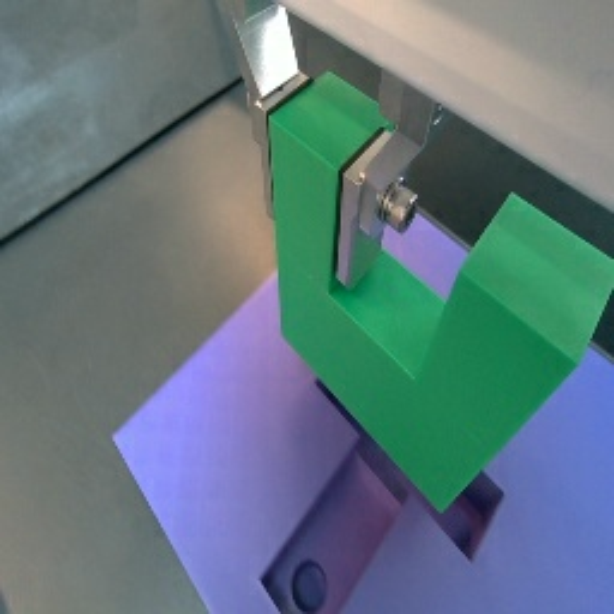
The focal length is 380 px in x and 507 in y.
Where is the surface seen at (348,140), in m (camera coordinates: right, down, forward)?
(0.015, -0.040, 0.118)

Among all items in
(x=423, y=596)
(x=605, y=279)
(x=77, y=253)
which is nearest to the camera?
(x=605, y=279)

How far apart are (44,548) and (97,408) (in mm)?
71

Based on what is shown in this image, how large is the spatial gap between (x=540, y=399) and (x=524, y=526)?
0.401 feet

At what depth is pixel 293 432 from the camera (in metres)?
0.207

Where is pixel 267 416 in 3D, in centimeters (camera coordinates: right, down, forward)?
(-1.9, 4.6, 21.2)

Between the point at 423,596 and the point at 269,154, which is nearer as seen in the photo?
the point at 269,154

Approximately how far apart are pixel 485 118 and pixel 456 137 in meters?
0.332

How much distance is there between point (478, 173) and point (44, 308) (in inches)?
15.42

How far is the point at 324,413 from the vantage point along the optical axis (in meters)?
0.212

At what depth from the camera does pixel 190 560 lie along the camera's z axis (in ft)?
0.588

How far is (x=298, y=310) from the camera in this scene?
173 millimetres

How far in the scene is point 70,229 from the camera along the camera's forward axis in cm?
35.1

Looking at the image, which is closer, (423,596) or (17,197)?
(423,596)

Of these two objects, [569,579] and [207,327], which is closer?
[569,579]

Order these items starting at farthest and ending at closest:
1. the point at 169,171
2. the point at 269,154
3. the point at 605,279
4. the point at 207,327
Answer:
the point at 169,171 > the point at 207,327 > the point at 269,154 > the point at 605,279

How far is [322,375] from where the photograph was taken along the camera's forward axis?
0.186 meters

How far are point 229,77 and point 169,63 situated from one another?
6.9 cm

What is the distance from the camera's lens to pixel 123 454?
7.94 inches

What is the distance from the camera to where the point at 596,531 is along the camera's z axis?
0.183m

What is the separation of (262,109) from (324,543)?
0.166m

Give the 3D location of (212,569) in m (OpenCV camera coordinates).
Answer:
(-0.042, 0.094, 0.177)

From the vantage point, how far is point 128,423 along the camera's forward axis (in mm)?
210
